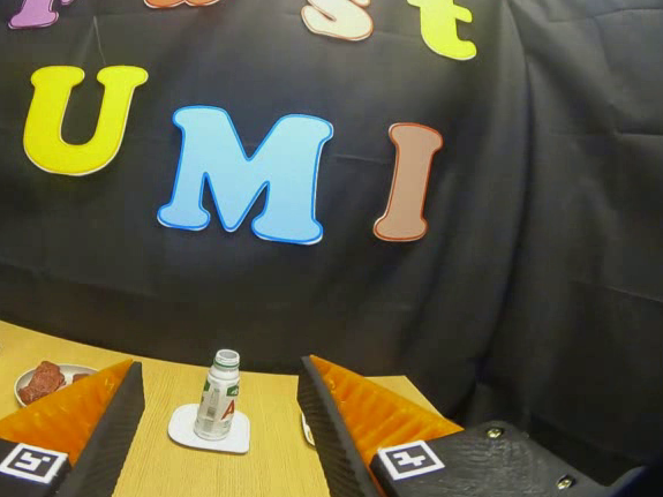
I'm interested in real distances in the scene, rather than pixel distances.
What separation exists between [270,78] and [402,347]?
2.723 feet

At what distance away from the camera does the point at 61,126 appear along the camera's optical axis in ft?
2.255

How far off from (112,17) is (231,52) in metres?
0.356

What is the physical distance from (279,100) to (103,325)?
0.747 meters

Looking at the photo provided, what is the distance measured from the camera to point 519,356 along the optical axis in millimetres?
876

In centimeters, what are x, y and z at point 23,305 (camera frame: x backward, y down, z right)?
(-71.0, 18.9, -75.0)

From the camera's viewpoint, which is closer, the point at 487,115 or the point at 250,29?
the point at 250,29

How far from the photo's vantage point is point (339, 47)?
32.43 inches

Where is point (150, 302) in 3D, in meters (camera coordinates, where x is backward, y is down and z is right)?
(-0.787, 0.151, -0.405)

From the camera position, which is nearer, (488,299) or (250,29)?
(250,29)

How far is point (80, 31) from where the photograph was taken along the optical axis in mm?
659

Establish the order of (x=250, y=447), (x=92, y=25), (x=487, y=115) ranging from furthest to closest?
(x=487, y=115), (x=92, y=25), (x=250, y=447)

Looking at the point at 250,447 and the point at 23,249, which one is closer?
the point at 250,447

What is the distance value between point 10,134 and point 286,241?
77.0cm

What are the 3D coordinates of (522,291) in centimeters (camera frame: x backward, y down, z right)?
(-93.9, 14.0, 53.3)

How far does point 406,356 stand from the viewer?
3.157 ft

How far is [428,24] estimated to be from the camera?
880 millimetres

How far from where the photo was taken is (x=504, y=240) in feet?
3.159

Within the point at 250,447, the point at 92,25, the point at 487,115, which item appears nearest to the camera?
the point at 250,447

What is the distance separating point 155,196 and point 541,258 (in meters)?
0.986

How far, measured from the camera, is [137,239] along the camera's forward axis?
0.763m

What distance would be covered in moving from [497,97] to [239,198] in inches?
31.29

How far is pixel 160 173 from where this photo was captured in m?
0.758
